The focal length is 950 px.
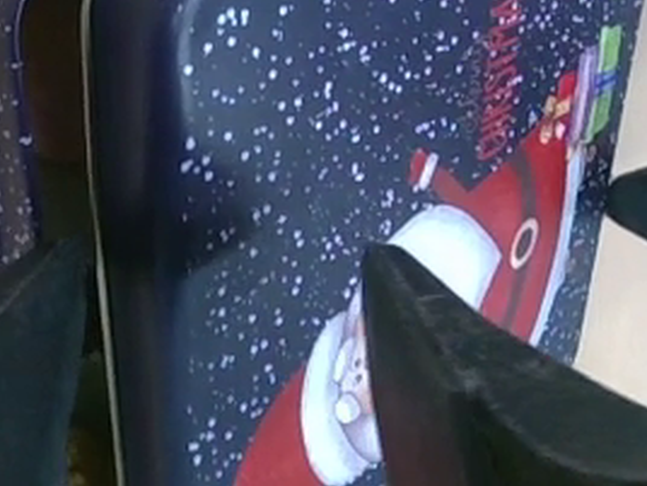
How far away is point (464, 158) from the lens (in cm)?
19.9

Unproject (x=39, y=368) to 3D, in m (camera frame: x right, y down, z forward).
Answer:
(-0.035, 0.016, 0.117)

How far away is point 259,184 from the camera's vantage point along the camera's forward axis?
15.5 cm

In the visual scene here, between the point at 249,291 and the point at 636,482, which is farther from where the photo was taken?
the point at 249,291

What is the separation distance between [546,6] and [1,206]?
12.1cm

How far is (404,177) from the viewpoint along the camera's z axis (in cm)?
18.5

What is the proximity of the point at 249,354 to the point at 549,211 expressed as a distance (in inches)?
3.98

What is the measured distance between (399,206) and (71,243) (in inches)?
2.77

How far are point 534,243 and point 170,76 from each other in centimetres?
13.2

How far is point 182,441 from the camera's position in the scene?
0.166 metres

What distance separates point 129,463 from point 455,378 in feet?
0.309

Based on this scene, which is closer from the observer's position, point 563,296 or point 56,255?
point 56,255

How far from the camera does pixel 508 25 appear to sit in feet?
0.635

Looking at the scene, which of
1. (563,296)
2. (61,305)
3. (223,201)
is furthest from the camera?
(563,296)

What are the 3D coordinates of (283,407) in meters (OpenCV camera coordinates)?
(-0.008, 0.031, 0.184)

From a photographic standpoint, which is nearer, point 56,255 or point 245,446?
point 56,255

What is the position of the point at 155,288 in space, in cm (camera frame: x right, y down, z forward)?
(-2.6, 0.7, 14.8)

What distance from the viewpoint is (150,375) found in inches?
6.16

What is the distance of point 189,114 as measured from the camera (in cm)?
13.7

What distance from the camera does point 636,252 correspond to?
45.6 centimetres

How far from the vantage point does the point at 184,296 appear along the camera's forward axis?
151 millimetres

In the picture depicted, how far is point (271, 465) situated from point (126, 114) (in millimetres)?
83

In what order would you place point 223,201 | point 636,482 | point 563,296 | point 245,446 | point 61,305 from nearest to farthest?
point 636,482 → point 61,305 → point 223,201 → point 245,446 → point 563,296
